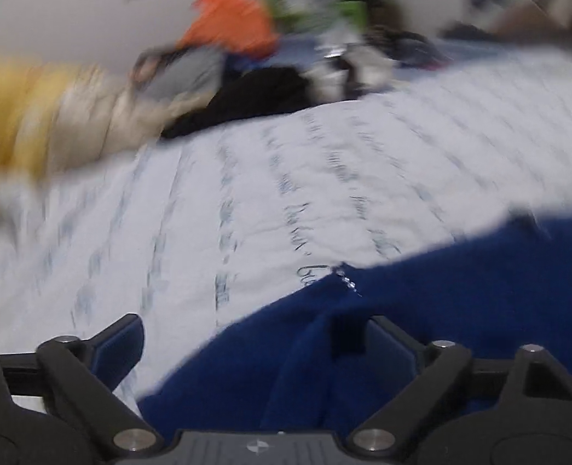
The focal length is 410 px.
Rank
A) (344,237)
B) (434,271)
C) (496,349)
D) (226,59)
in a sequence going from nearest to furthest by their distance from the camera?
(496,349) → (434,271) → (344,237) → (226,59)

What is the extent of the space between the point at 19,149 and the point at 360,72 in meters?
0.663

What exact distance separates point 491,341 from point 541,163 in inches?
10.93

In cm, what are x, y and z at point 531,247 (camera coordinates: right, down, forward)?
(19.8, 1.3, 28.5)

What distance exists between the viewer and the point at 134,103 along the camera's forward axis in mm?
688

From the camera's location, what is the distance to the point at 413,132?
20.53 inches

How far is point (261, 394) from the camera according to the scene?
23.0cm

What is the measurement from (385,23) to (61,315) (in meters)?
2.623

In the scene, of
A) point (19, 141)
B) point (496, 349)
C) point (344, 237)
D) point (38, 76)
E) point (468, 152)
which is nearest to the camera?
point (496, 349)

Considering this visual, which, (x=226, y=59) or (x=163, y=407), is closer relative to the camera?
(x=163, y=407)

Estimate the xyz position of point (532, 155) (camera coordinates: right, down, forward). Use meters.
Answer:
(0.294, -0.088, 0.414)

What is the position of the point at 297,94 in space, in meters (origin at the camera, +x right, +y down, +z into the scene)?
(0.024, -0.254, 0.724)

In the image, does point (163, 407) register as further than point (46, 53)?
No

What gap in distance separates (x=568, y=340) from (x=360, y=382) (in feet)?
0.436

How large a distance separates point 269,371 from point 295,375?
0.081 feet

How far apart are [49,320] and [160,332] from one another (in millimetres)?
119

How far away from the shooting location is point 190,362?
0.858 feet

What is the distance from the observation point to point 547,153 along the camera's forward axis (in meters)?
0.413

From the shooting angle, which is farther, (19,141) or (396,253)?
(19,141)

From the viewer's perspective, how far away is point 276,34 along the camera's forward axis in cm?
221.7

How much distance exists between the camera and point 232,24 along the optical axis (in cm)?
132.2

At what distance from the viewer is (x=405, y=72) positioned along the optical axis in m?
0.781

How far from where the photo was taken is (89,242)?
0.421 m
